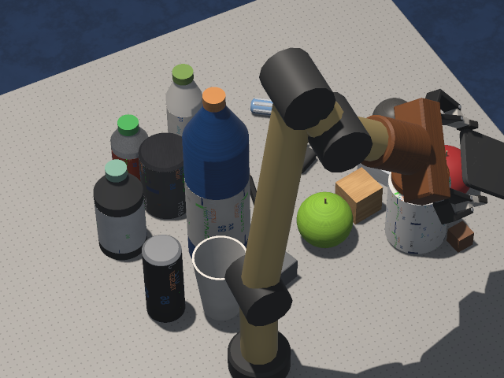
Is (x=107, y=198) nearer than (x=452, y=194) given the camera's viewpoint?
No

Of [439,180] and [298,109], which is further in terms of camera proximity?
[439,180]

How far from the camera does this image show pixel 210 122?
7.882 feet

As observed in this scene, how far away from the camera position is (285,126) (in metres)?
2.13

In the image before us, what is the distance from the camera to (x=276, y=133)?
7.033 ft

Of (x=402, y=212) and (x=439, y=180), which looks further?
(x=402, y=212)

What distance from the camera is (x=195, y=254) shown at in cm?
249.0

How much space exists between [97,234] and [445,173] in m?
0.59

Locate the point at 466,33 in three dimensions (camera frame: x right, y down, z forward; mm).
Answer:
(436, -316, 3783)

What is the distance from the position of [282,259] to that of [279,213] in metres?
0.10

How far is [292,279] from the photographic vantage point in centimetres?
258.6

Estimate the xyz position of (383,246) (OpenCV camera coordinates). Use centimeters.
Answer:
(18.6, 8.2, 262.4)

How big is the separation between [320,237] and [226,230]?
0.14 meters

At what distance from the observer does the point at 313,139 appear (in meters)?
2.15

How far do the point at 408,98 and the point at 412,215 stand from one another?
0.32m

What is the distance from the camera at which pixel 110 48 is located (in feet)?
12.35

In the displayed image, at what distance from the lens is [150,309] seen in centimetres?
252.8
